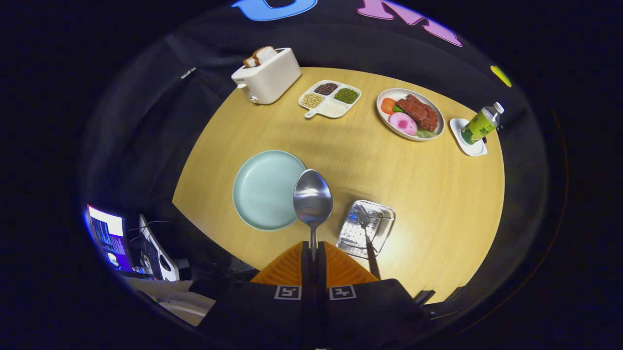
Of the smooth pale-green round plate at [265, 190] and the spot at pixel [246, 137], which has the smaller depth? The smooth pale-green round plate at [265, 190]
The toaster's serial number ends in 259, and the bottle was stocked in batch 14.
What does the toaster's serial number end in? The toaster's serial number ends in 259.
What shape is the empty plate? Round
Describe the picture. A gripper holds a metal spoon over a wooden table set with a pale plate, a toaster, a divided dish, a plate of food, a bottle and a metal container.
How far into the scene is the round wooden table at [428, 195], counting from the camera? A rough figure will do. About 29 centimetres
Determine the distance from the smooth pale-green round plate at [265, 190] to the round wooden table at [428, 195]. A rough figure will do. About 38 centimetres
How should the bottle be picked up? Grip its sides gently, keeping it upright
